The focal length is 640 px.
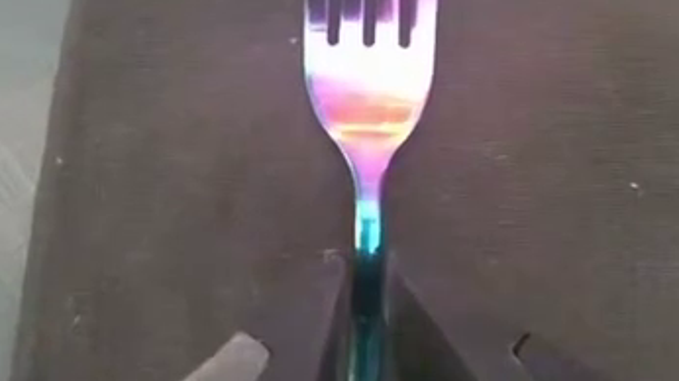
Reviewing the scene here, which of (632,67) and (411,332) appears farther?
(632,67)

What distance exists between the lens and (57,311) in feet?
0.359

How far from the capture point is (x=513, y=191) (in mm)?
114

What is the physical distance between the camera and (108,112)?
111mm

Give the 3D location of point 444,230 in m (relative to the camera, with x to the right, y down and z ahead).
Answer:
(0.018, 0.007, 0.113)

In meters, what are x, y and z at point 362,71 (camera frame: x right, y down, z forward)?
(0.004, -0.021, 0.114)

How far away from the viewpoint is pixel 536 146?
4.50 inches

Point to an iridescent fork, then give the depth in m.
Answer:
(367, 57), 0.115 m

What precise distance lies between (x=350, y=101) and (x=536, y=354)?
0.190ft

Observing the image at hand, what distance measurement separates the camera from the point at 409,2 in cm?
11.6

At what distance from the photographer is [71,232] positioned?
0.110 metres

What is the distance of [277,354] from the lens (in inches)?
2.71

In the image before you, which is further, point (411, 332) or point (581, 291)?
point (581, 291)

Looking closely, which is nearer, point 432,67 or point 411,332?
point 411,332

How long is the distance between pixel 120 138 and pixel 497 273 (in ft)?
0.230

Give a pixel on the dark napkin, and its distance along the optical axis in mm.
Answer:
(212, 79), 112 mm

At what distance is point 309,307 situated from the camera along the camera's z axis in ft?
0.267

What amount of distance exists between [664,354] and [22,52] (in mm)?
125

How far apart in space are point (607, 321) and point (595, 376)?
0.050 m
